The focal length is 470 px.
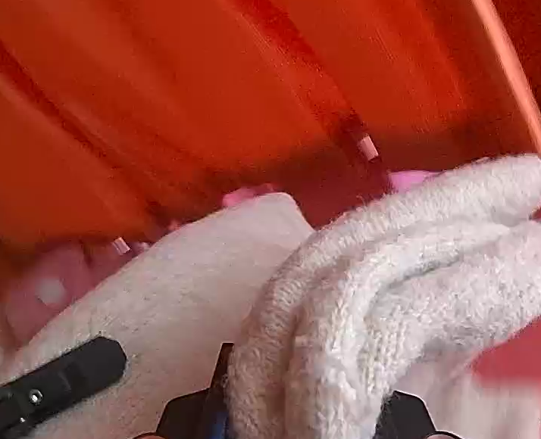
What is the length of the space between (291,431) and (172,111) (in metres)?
0.549

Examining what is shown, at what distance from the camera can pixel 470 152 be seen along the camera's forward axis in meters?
0.502

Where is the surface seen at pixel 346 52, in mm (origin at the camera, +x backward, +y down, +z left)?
(-468, -177, -79)

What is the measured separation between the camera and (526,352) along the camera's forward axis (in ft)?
1.049

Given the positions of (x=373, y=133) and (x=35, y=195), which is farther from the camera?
(x=35, y=195)

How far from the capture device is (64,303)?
73.3cm

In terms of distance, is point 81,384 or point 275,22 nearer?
point 81,384

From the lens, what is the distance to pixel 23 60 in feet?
1.706

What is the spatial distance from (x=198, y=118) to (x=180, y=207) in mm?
169

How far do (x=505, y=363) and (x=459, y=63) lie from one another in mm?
287

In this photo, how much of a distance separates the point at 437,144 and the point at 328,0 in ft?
0.677

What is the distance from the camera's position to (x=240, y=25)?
1.604 ft

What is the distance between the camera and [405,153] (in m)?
0.542

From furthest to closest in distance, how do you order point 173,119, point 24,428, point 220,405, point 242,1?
point 173,119
point 242,1
point 24,428
point 220,405

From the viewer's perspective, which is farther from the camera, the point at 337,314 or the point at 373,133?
the point at 373,133

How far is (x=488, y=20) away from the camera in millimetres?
331

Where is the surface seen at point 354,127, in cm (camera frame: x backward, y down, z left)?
(-60.5, -12.3, -11.1)

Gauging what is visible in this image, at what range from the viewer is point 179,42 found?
1.675ft

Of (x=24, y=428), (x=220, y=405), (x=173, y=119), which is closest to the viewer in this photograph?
(x=220, y=405)

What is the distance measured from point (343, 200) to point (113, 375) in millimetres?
476

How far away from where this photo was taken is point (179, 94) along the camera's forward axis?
564 millimetres

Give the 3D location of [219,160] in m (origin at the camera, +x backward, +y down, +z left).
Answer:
(-0.646, -0.082, 0.071)

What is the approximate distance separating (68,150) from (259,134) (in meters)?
0.272
